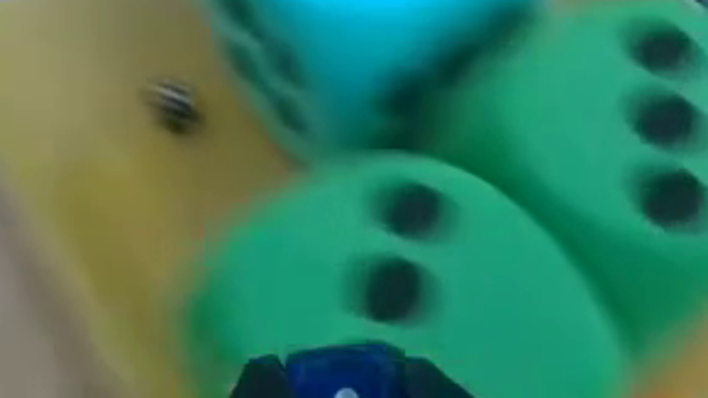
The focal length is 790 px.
What's the distance from my viewpoint to point column 123, row 191 (cm)?

28.0 centimeters

Please report the distance between the lens and point column 665, row 18. In cm, please.

21.4 centimeters

Which is farther from the spot the photo was taken from, point column 147, row 347 or point column 699, row 296?

point column 147, row 347

closest to cam between point column 174, row 362 and point column 550, row 137?

point column 550, row 137

how far between point column 699, row 296 and point column 123, row 191
In cm, please.

18.8 centimeters

Depth reading at point column 491, row 191 (cm)?

18.7 centimeters

